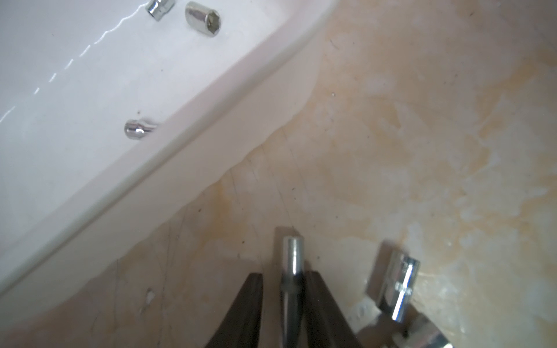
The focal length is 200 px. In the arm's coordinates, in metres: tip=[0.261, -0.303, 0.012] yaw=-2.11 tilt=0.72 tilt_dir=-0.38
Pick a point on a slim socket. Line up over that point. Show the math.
Slim socket: at (291, 256)
Where the gripper would land: (281, 282)
Offset right in the image ~ 0.005 m
Offset up in the image ~ 0.013 m
Image right, in the arm's axes = (cos(yaw), sin(yaw)) = (cos(-2.11), sin(-2.11)) = (-0.513, -0.858)
Image up, in the arm's axes = (-sin(yaw), cos(yaw)) = (0.858, -0.513)
Move = offset right * image right + offset up * image up = 0.005 * (-0.513, -0.858) + 0.013 * (0.858, -0.513) = (0.009, -0.011) m
Target = tip + move = (0.261, -0.303) + (0.009, -0.011) = (0.270, -0.314) m
Distance to move = sqrt(0.009**2 + (-0.011)**2) = 0.014 m
Lined up before the move (within 0.02 m)? 0.014 < 0.02, so yes
